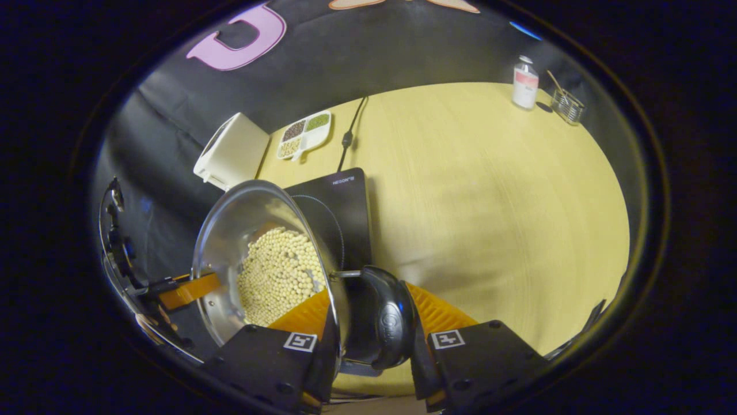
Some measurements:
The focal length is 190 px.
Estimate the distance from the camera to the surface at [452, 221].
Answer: 24.2 cm
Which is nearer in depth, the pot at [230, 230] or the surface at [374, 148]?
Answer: the pot at [230, 230]
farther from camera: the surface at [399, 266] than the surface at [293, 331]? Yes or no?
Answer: yes
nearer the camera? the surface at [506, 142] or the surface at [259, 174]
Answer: the surface at [506, 142]
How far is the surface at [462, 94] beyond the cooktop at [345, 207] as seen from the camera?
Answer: 8.4 cm
